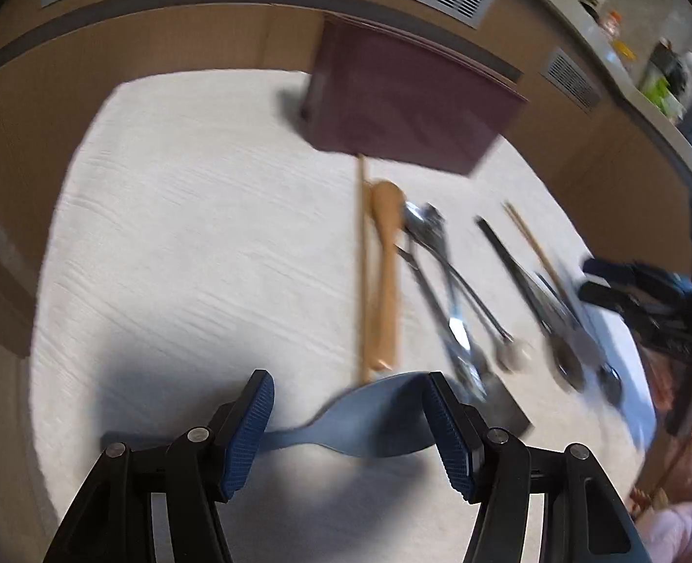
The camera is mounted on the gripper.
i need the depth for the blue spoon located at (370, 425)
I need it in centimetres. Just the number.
11.7
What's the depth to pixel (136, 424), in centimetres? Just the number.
9.1
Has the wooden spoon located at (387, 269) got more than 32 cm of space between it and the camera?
nope
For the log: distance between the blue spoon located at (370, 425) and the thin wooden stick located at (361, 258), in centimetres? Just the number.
9.3
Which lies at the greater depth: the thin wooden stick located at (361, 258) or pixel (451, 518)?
thin wooden stick located at (361, 258)
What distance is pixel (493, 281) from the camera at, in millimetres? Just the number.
204
